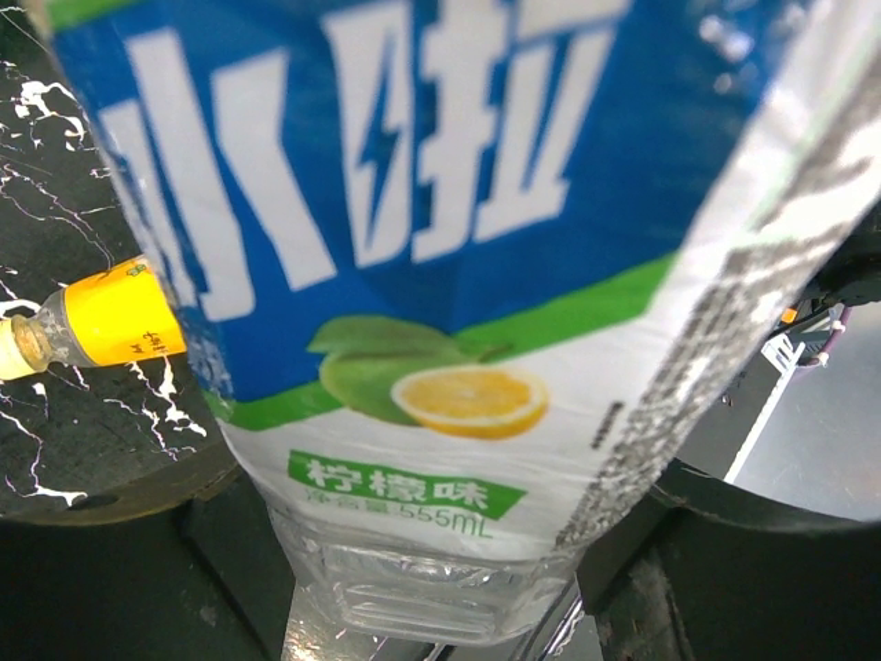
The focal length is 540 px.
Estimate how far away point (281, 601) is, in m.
0.110
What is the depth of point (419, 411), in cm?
6.3
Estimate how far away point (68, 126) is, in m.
0.320
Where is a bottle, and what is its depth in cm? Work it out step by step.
Location: (112, 317)
Edge pixels: (78, 283), (93, 366)
Size in the image = sqrt((93 - 78)^2 + (366 - 283)^2) = 84 px
True size: about 4.3 cm
Distance = focal length * true size / size in the image = 540 * 4.3 / 84 = 27.6 cm
